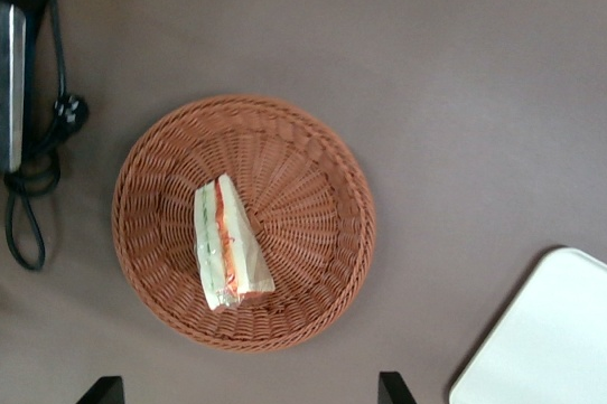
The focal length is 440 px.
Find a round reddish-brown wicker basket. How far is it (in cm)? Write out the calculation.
Position in the image: (316, 142)
Endpoints: (111, 223), (375, 223)
Size in the image = 375 - 111 = 264 px
Real size ≈ 29.1 cm
Distance = focal length · real size / size in the image = 440 · 29.1 / 264 = 48.5 cm
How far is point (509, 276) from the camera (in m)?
0.537
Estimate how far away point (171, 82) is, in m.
0.496
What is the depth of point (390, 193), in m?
0.517
